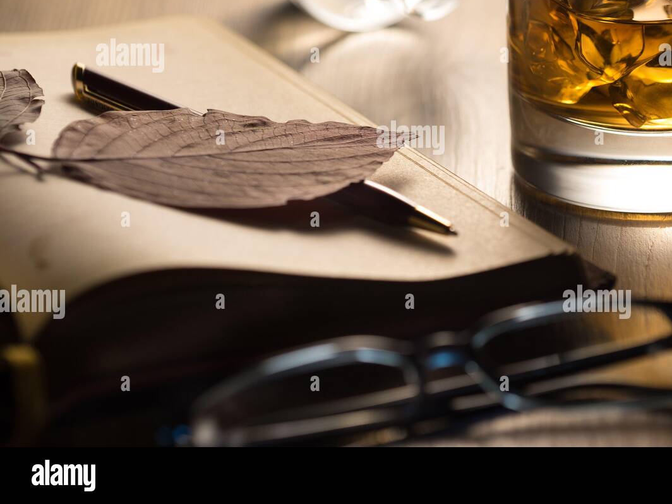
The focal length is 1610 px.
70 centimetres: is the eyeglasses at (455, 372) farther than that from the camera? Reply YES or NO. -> NO
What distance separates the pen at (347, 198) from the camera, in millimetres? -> 465
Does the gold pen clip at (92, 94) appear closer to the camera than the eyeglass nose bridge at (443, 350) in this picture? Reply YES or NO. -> NO
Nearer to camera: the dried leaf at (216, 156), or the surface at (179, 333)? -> surface at (179, 333)
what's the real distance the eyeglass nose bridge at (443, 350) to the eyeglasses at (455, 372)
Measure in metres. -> 0.017
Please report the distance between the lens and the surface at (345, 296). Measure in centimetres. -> 42.9
